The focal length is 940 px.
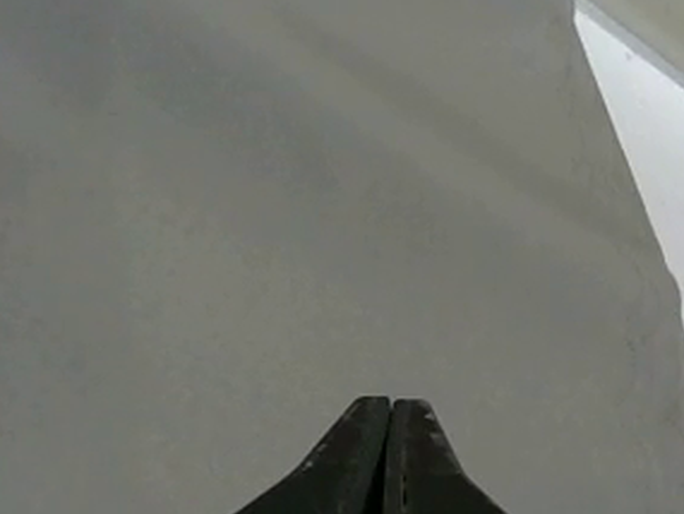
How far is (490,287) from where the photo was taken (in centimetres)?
34.8

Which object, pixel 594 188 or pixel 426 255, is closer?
pixel 426 255

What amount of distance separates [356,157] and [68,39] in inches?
3.96

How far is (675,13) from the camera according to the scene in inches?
18.17

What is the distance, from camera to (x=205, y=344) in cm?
29.1

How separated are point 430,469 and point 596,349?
0.896ft

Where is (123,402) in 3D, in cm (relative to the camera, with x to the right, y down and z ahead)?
(-6.2, 4.2, 27.5)

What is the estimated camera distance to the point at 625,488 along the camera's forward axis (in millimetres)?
353

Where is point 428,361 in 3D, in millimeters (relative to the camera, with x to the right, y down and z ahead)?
(30, 36, 325)

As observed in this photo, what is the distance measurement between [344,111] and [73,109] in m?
0.093

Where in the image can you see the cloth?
[147,183]

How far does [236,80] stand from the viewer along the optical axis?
1.076 ft

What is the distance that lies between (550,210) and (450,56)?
7.4 centimetres

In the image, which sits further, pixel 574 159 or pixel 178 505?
pixel 574 159

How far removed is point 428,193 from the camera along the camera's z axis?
0.347 meters

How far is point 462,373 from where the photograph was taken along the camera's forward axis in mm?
330

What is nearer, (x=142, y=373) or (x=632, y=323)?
(x=142, y=373)

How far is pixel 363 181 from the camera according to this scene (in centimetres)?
33.6
